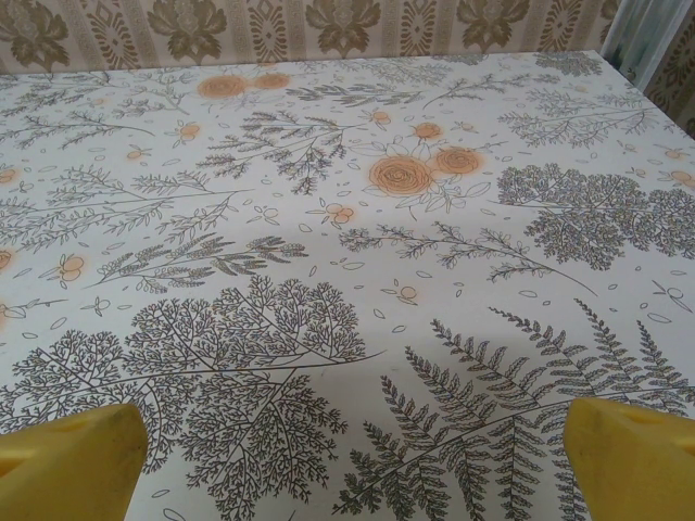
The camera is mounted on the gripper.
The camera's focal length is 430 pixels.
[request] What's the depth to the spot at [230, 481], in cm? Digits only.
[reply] 15.3
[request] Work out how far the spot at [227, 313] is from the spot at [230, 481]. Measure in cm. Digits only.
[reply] 7.5
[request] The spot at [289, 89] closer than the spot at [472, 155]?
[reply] no
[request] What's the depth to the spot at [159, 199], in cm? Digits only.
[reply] 25.6
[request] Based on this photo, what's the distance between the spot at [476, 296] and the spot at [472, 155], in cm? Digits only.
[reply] 11.9
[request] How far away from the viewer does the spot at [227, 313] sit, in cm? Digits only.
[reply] 20.2
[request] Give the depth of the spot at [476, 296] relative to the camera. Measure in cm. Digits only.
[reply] 20.8
